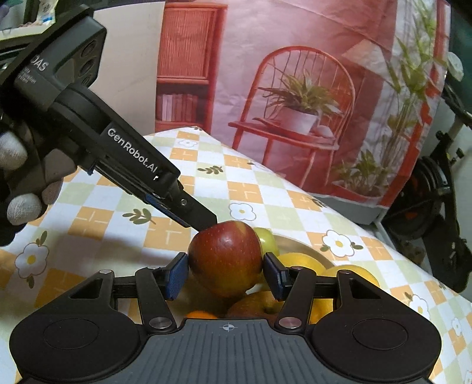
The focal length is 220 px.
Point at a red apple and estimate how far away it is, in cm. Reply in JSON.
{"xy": [225, 260], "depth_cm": 12.2}
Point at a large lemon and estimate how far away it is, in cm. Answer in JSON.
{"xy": [291, 259], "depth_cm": 19.2}
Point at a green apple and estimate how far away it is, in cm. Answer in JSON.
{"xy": [268, 235], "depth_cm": 22.2}
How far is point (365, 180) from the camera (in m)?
0.903
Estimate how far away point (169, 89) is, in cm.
67.6
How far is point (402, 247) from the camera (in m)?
0.984
